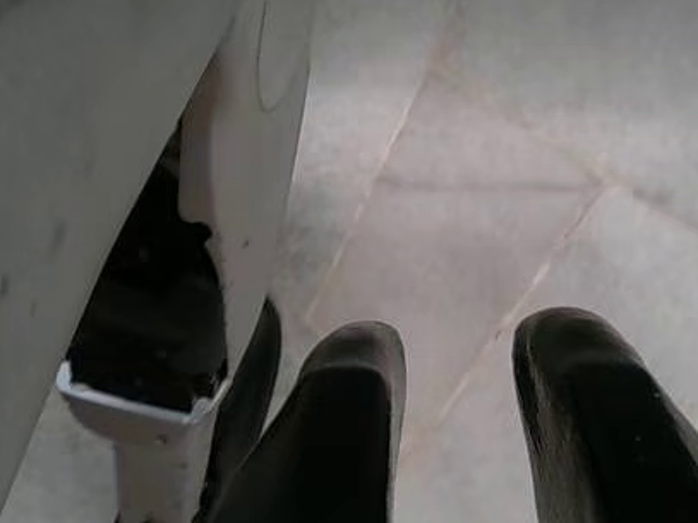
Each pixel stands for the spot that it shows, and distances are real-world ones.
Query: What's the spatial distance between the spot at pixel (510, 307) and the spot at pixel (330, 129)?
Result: 18.9 centimeters
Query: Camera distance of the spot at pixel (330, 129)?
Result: 52.0 centimeters
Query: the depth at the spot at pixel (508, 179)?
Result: 51.6 centimeters
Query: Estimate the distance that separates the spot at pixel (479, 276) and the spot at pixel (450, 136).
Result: 10.8 centimeters
